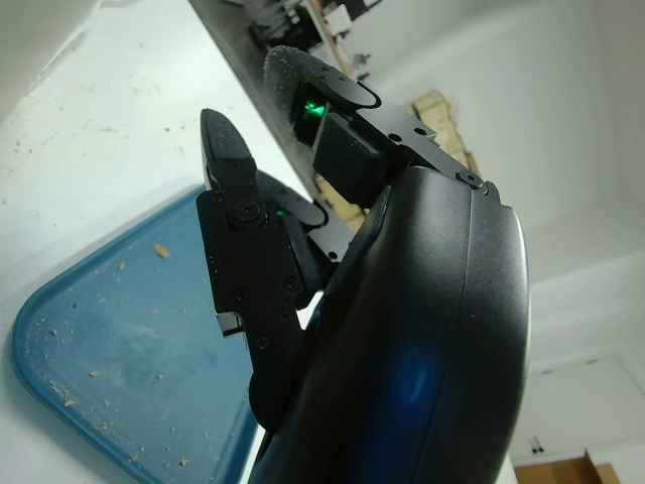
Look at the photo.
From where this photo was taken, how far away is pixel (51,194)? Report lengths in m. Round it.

Approx. 0.17 metres.

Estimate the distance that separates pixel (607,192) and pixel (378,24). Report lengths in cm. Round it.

Approx. 284 centimetres.

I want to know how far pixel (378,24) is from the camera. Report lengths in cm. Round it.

Approx. 304 centimetres.

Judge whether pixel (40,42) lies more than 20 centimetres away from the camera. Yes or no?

No.

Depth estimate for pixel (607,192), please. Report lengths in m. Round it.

Approx. 2.97 metres.

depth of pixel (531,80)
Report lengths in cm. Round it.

Approx. 282 centimetres.

